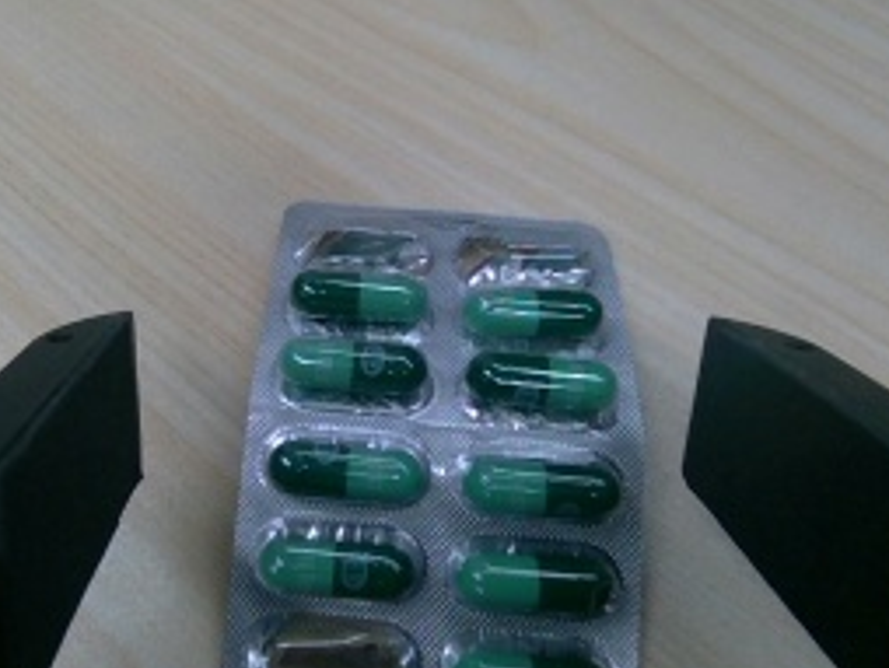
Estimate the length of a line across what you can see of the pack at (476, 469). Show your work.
True size ≈ 5.4 cm
Edge pixels: (244, 453), (642, 482)
Size in the image = √((642 - 244)² + (482 - 453)²) = 399 px
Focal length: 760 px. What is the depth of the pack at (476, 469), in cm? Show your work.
Depth = focal length · true size / size in the image = 760 · 5.4 / 399 = 10.3 cm
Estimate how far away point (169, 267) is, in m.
0.129
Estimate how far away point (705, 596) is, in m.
0.107
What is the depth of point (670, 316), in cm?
12.5
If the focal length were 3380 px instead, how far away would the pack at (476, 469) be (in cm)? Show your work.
Depth = focal length · true size / size in the image = 3380 · 5.4 / 399 = 45.7 cm
